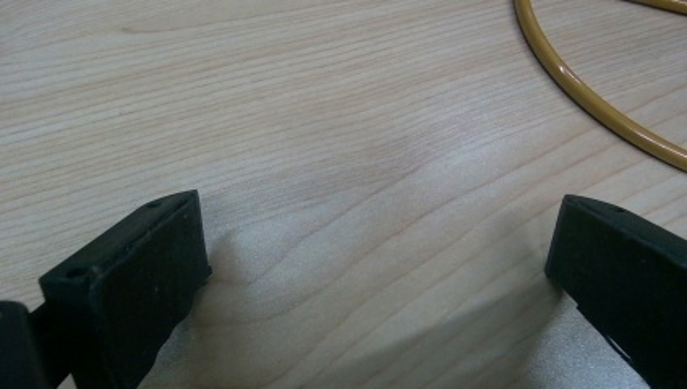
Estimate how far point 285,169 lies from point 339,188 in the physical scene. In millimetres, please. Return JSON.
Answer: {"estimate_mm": 19}
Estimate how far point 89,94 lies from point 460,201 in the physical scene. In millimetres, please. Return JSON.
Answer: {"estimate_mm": 135}
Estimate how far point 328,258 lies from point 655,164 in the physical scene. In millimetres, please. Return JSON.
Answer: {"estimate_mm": 112}
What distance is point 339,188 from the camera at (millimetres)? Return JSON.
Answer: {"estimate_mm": 114}
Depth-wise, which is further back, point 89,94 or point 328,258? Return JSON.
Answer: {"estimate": "point 89,94"}
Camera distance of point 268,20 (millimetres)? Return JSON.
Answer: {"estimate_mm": 145}
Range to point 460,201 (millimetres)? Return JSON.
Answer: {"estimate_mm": 113}
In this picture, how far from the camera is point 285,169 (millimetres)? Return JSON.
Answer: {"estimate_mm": 115}
